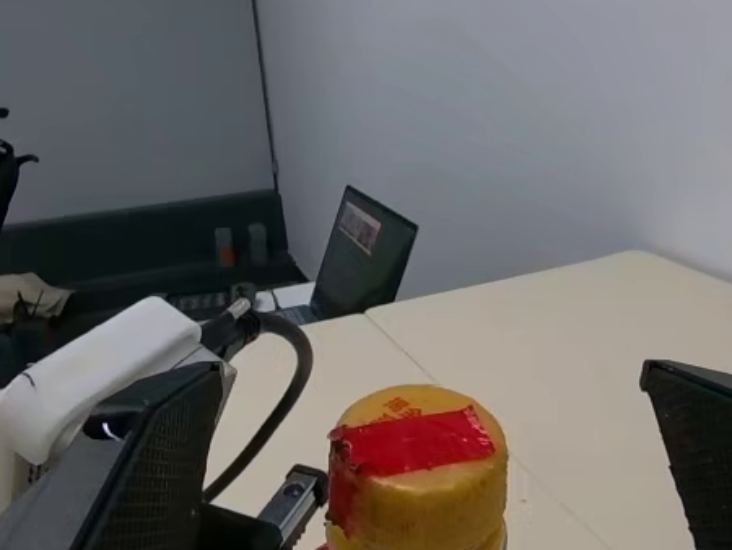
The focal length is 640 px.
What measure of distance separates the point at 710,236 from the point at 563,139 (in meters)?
0.272

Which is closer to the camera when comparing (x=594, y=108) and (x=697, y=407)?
(x=697, y=407)

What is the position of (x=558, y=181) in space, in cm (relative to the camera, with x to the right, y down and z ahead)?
(28.8, -13.9, 96.7)

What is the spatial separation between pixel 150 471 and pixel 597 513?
38.2 centimetres

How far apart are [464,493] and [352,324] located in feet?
2.062

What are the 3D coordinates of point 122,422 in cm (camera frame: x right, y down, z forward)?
(-2.8, 1.7, 7.3)

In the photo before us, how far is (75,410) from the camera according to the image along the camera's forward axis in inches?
4.79

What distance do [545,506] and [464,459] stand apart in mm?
343

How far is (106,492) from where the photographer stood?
0.063 metres

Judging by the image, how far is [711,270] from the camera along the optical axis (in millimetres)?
755

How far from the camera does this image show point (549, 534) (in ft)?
1.234

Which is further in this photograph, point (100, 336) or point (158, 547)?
point (100, 336)

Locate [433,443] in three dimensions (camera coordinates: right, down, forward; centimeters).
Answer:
(1.1, 2.6, 9.8)

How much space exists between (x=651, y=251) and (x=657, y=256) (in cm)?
1.4

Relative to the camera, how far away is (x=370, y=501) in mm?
93

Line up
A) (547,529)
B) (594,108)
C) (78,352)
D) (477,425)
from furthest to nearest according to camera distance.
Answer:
(594,108) > (547,529) > (78,352) > (477,425)

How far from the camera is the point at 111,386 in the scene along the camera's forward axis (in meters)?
0.127

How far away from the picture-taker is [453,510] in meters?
0.091

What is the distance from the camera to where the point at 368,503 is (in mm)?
93

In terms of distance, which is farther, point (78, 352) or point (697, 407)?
point (78, 352)

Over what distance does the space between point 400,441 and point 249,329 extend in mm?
91

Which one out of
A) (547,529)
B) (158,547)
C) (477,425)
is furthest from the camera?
(547,529)

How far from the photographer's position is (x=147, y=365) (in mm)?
133
